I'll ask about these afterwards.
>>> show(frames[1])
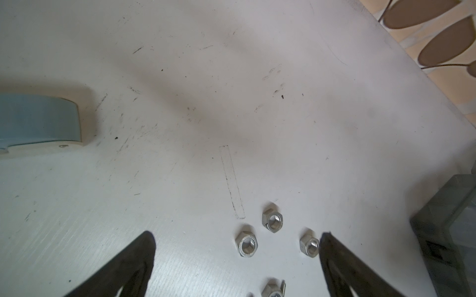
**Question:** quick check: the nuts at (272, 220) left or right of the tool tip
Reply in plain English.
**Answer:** From what I can see, right.

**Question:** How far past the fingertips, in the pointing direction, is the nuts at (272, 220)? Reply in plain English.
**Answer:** 3.7 inches along the approach axis.

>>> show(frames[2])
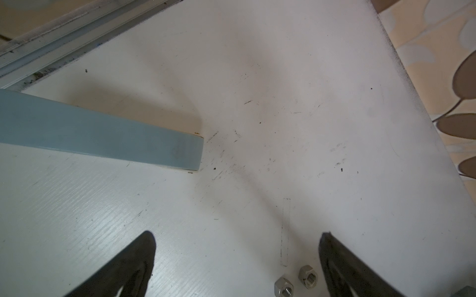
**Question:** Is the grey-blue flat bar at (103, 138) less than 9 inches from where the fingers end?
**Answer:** Yes

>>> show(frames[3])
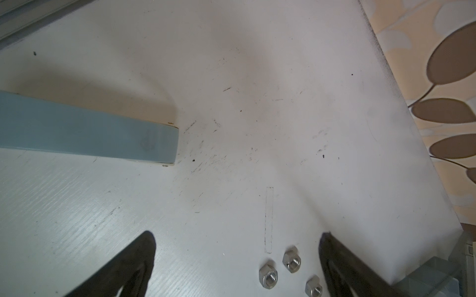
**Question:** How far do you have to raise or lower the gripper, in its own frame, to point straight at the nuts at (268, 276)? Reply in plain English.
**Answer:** About 6.8 inches down.

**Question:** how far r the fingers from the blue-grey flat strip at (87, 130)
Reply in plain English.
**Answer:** Around 5.1 inches, I'd say.

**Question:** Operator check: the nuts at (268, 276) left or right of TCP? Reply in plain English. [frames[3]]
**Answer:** Right.

